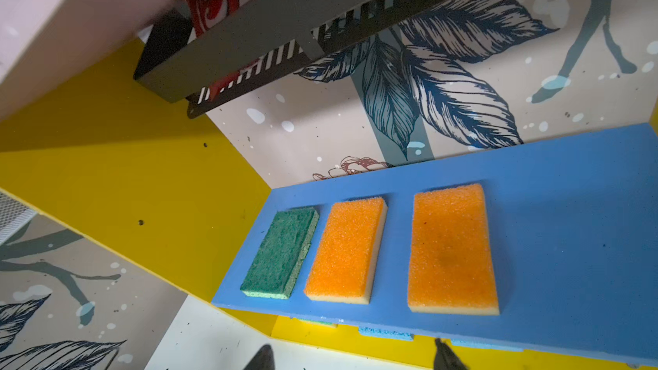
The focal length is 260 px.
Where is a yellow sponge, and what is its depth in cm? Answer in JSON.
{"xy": [341, 275], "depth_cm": 26.6}
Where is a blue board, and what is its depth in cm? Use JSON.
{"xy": [610, 245], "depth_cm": 19.8}
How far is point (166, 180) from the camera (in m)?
0.33
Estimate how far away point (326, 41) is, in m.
0.22
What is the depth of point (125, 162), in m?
0.29
